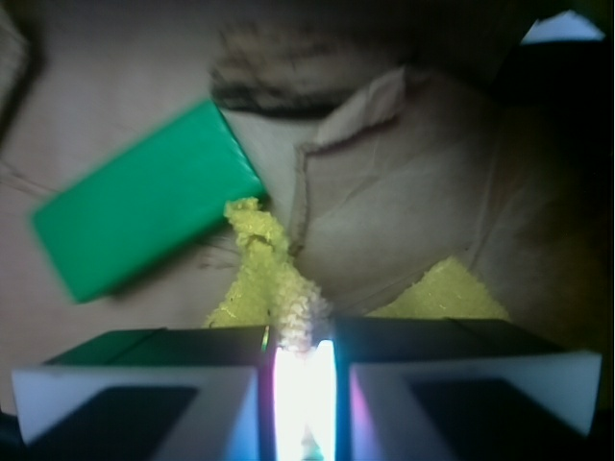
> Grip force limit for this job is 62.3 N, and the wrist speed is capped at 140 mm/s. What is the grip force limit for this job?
The grip force limit is 62.3 N.
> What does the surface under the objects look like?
It is a dull brownish-grey surface with creases and folds, like worn paper or cardboard.
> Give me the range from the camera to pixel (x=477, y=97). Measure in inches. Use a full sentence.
The range from the camera to pixel (x=477, y=97) is 3.2 in.
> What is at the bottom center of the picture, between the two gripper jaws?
It is a crumpled, twisted yellowish piece of material with a rough texture, brightly lit at its lower end.
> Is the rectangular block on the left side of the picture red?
No, it's green.
